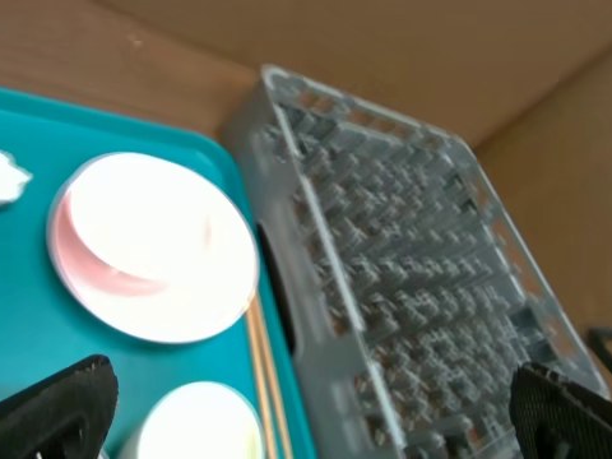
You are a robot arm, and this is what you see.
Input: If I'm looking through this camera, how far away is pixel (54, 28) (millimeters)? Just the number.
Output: 456
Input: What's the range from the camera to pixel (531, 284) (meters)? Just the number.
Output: 0.698
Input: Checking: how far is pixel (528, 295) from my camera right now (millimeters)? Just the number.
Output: 690
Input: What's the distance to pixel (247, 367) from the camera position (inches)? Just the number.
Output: 15.1
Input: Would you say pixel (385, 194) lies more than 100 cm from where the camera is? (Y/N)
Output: N.
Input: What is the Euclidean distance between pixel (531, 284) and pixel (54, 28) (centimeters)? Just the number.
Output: 77.2
